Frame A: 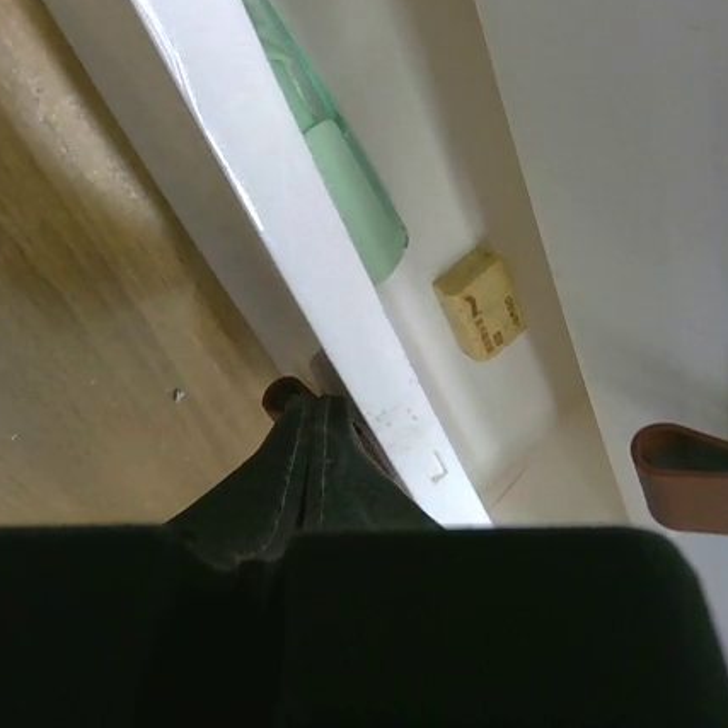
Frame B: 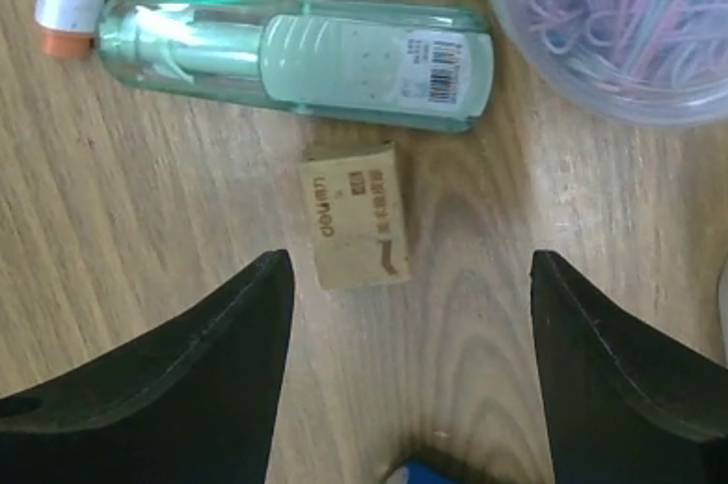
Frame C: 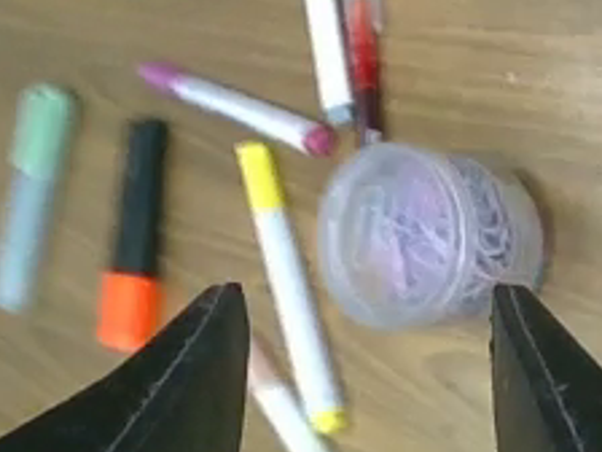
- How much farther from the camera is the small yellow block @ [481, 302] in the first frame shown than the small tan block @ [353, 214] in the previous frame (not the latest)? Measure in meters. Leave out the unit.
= 0.06
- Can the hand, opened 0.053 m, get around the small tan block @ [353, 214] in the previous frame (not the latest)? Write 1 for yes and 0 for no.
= 1
